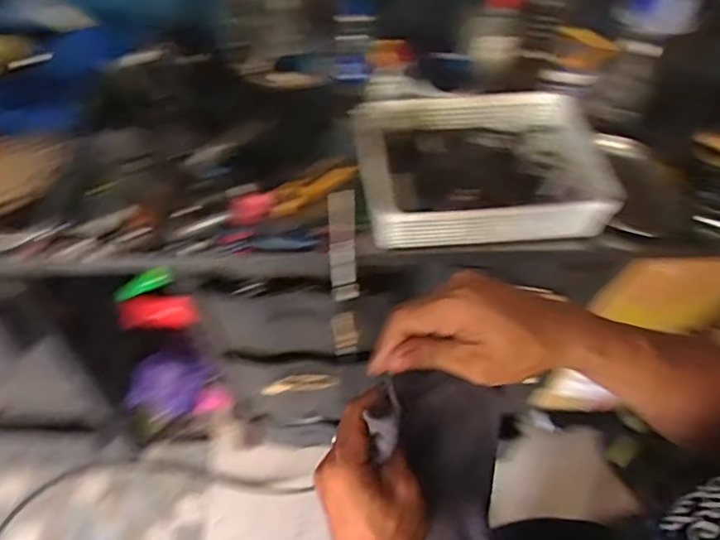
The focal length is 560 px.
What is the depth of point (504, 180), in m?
0.818
